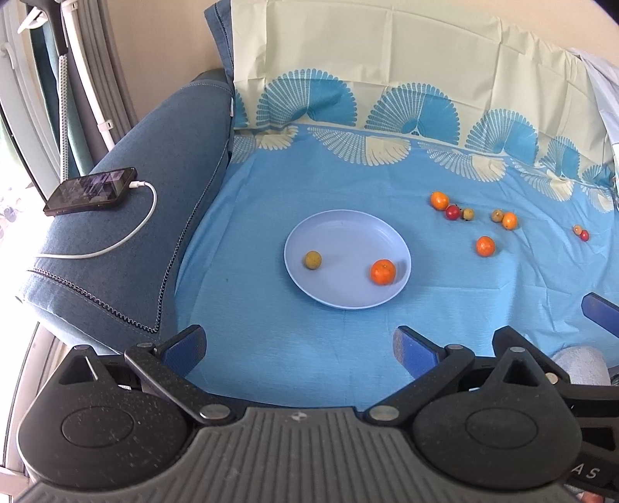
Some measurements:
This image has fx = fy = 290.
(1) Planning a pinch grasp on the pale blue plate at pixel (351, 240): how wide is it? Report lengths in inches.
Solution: 7.7 inches
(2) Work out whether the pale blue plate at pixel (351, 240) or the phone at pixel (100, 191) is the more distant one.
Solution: The pale blue plate
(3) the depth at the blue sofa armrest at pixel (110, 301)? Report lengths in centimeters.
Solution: 26.9 centimeters
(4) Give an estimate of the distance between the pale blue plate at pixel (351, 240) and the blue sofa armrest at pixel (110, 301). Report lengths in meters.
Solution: 0.368 meters
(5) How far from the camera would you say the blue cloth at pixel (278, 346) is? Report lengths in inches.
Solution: 14.4 inches
